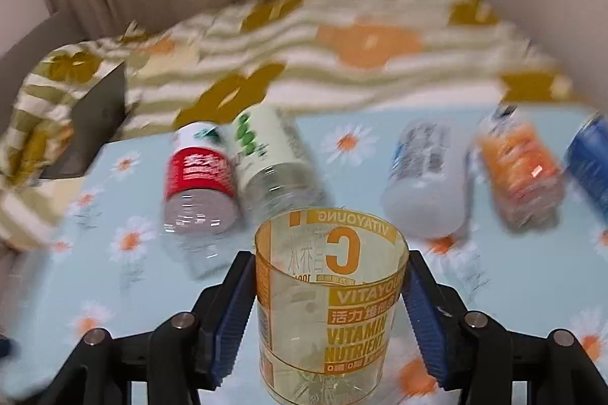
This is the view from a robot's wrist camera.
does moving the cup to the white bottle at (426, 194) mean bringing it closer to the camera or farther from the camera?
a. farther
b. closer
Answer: a
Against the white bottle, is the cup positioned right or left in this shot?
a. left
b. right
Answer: a
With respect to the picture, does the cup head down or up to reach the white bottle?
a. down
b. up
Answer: b
